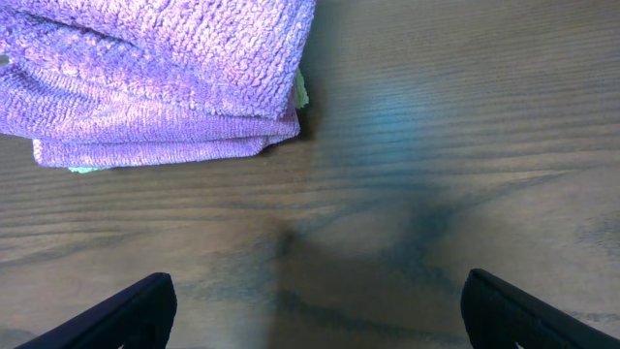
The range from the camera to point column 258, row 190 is two hundred one millimetres.
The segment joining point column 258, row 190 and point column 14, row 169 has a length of two hundred two millimetres.
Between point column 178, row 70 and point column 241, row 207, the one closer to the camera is point column 178, row 70.
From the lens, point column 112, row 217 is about two hundred ten millimetres away.
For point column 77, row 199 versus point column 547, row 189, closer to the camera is point column 547, row 189.
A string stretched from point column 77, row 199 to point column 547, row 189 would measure three hundred two millimetres.
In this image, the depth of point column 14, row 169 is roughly two hundred forty-two millimetres.
